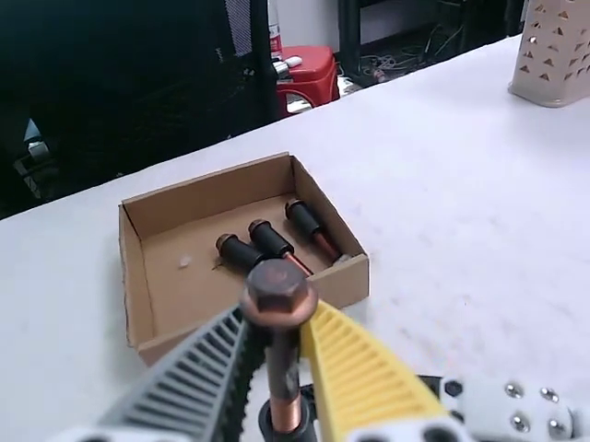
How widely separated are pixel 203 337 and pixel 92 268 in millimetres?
230

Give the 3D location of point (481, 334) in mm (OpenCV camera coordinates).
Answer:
(129, 78, 287)

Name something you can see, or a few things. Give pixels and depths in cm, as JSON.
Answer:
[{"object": "copper bolt", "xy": [278, 296], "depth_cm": 10.8}]

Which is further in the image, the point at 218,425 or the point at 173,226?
the point at 173,226

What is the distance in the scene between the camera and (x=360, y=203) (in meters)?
0.367

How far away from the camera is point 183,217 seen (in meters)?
0.328

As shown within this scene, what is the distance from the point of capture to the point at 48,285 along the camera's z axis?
11.21 inches

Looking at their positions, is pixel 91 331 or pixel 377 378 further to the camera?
pixel 91 331

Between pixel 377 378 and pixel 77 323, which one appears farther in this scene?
pixel 77 323

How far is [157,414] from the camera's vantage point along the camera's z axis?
0.269 feet

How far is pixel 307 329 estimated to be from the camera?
110mm

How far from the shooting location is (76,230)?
0.322 meters

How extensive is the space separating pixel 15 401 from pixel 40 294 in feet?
0.238

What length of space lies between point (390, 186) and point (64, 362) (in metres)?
0.290

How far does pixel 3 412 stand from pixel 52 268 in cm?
10.0

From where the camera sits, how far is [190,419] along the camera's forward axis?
0.082 metres

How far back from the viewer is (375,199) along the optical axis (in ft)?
1.226

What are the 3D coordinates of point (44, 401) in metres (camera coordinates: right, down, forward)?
(-0.139, 0.100, 0.232)
